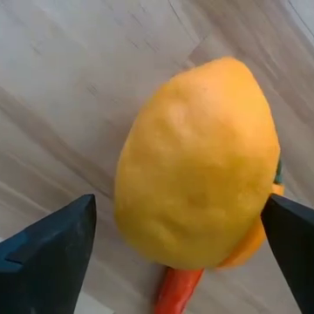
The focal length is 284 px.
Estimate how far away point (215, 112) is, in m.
0.084
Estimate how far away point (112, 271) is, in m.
0.140
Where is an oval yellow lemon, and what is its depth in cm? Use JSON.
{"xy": [195, 166], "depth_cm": 8.6}
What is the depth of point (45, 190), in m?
0.127
